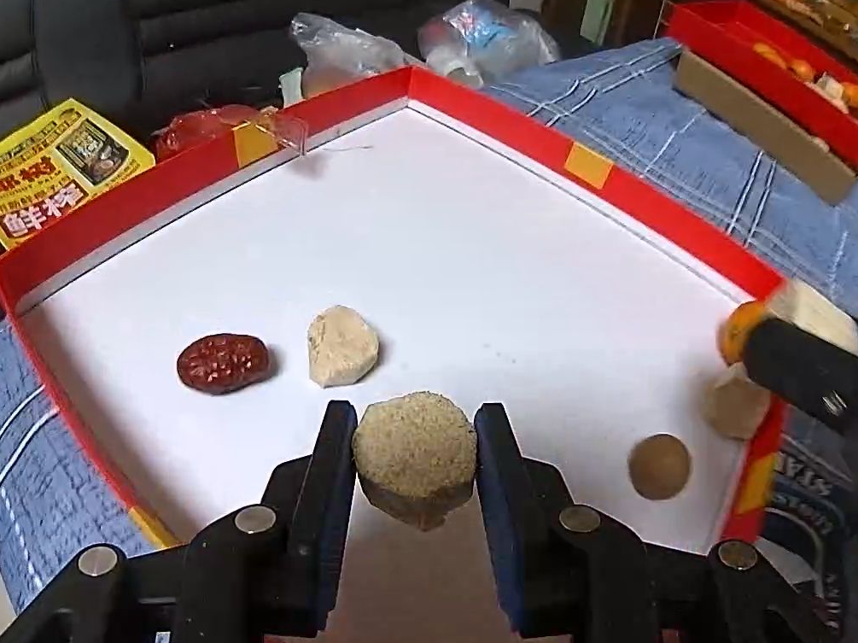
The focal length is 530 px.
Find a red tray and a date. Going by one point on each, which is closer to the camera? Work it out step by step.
Red tray: pixel (721, 32), depth ≈ 38.4 cm
Date: pixel (218, 364), depth ≈ 15.8 cm
Compare the depths: 15.8 < 38.4
Closer: date
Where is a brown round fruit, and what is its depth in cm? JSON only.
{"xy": [659, 464], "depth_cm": 15.5}
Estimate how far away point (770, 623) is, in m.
0.050
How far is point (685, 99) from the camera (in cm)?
42.5
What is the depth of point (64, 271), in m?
0.180
